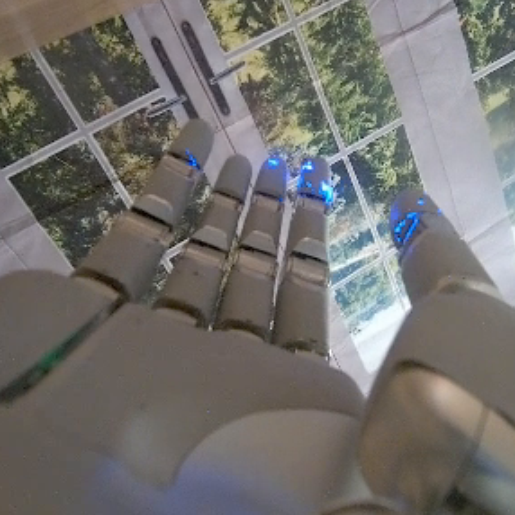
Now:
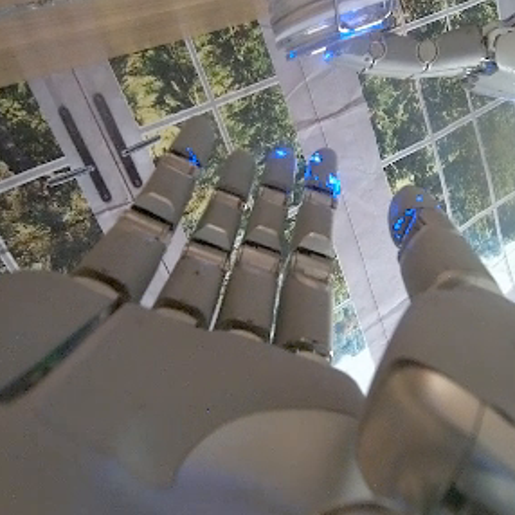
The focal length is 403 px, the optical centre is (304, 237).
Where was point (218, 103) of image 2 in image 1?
[299, 22]
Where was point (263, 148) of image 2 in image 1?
[346, 68]
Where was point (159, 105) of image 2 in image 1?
[242, 29]
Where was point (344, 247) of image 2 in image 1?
[429, 170]
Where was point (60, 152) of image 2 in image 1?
[155, 83]
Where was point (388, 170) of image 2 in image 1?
[479, 84]
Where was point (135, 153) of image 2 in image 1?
[222, 81]
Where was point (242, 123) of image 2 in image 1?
[323, 42]
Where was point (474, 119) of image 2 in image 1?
out of view
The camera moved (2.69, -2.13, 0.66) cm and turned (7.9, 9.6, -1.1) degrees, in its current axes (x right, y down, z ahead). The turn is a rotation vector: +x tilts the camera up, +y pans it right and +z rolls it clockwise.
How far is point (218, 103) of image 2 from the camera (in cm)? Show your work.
In image 1: (299, 22)
Lens distortion: small, but non-square pixels can throw off triangulation
Depth: about 61.1 cm
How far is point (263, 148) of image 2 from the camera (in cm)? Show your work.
In image 1: (346, 68)
Lens distortion: small, but non-square pixels can throw off triangulation
Depth: about 65.3 cm
